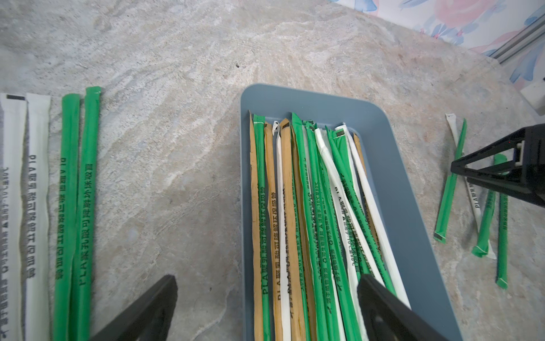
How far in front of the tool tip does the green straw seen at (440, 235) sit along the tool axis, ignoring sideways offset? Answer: around 4.8 in
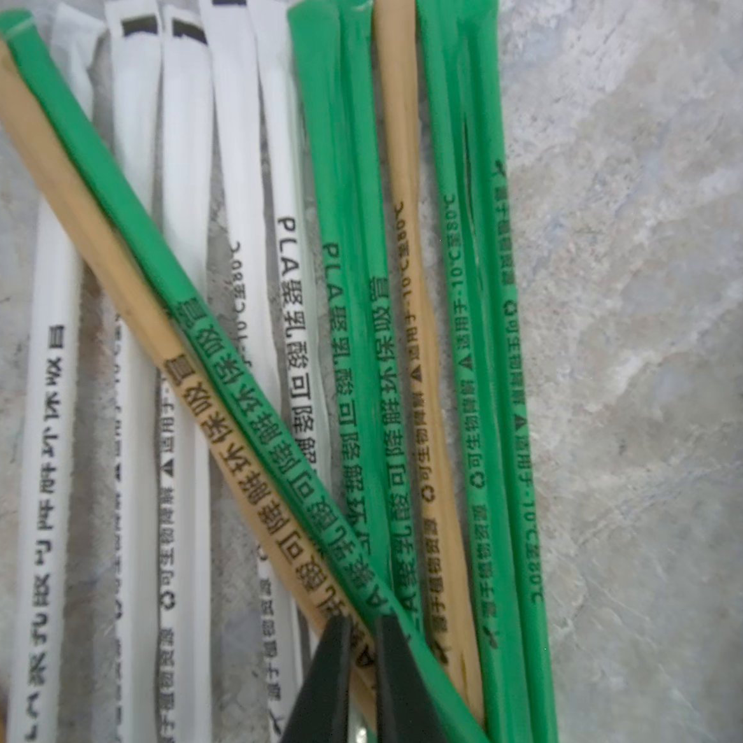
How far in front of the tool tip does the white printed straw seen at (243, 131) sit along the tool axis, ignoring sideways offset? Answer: around 2.6 in
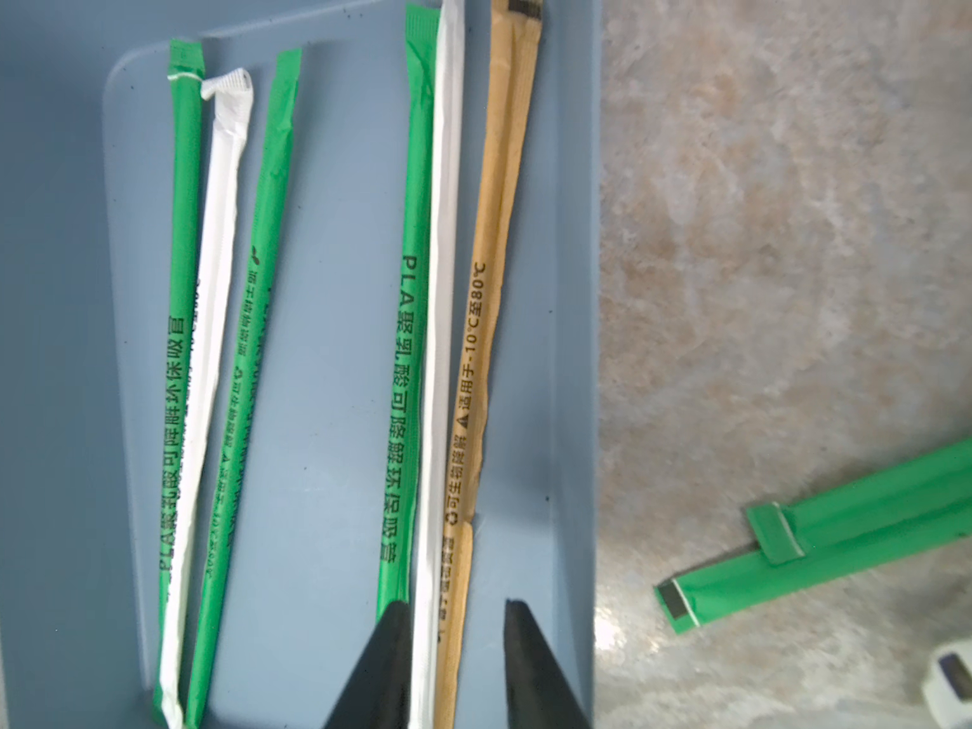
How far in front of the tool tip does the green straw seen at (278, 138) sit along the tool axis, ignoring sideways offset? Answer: around 3.7 in
